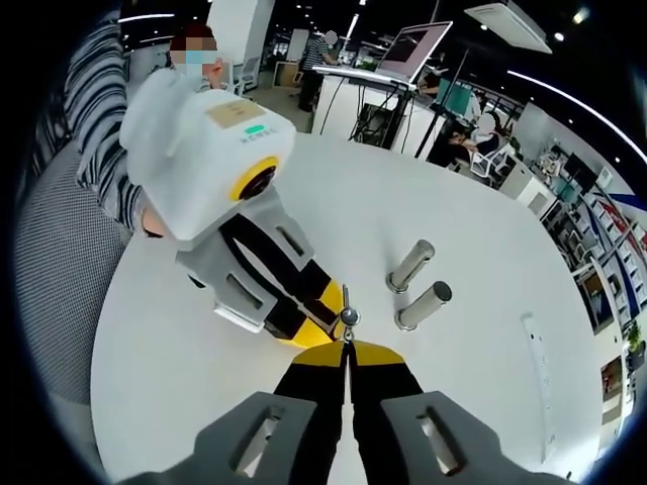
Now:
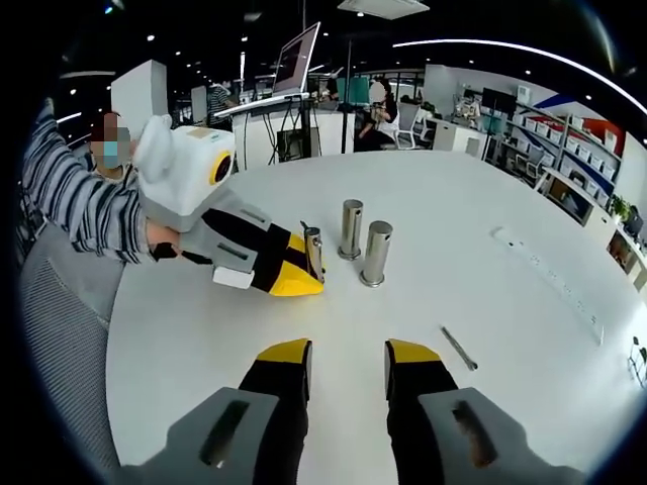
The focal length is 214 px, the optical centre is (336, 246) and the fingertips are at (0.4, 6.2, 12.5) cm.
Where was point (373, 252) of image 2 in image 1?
[421, 302]
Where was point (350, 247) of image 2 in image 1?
[401, 280]
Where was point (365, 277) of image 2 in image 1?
[401, 318]
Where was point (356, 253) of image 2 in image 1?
[403, 288]
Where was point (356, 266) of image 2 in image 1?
[397, 302]
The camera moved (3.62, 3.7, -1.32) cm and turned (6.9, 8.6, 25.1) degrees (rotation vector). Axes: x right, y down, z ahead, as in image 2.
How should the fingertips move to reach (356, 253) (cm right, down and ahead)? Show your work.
Match in image 1: (403, 288)
Lens distortion: small
With the camera's turn undone = (403, 288) rotated by (-6.9, -8.6, -25.1) degrees = (388, 287)
Shift in y = 287 − 253 = 34 px
Pixels from centre = 287 − 246 = 41 px
Depth = (focal length × move down − pixels from centre × move ahead) / shift = (214 × 3.7 − 41 × (-1.32)) / 34 = (791.8 − (-54.12)) / 34 = 845.92 / 34 = 24.9 cm
Right of the camera = (x − centre x) × depth / focal length = (356 − 336) × 24.9 / 214 = 2.3 cm
Down from the camera = (y − centre y) × depth / focal length = (253 − 246) × 24.9 / 214 = 0.8 cm
Offset = (right, down, depth) − fingertips = (2.3, 0.8, 24.9) − (0.4, 6.2, 12.5) = (1.9, -5.4, 12.4) cm
Would closing now pinch that exact spot? no
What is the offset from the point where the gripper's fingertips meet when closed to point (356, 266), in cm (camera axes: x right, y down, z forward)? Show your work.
Match in image 1: (397, 302)
Lens distortion: small
With the camera's turn undone = (397, 302) rotated by (-6.9, -8.6, -25.1) degrees = (389, 302)
Shift in y = 302 − 266 = 36 px
Pixels from centre = 302 − 246 = 56 px
Depth = (focal length × move down − pixels from centre × move ahead) / shift = (214 × 3.7 − 56 × (-1.32)) / 36 = (791.8 − (-73.92)) / 36 = 865.72 / 36 = 24.0 cm
Right of the camera = (x − centre x) × depth / focal length = (356 − 336) × 24.0 / 214 = 2.2 cm
Down from the camera = (y − centre y) × depth / focal length = (266 − 246) × 24.0 / 214 = 2.2 cm
Offset = (right, down, depth) − fingertips = (2.2, 2.2, 24.0) − (0.4, 6.2, 12.5) = (1.8, -4.0, 11.5) cm
Would closing now pinch that exact spot? no
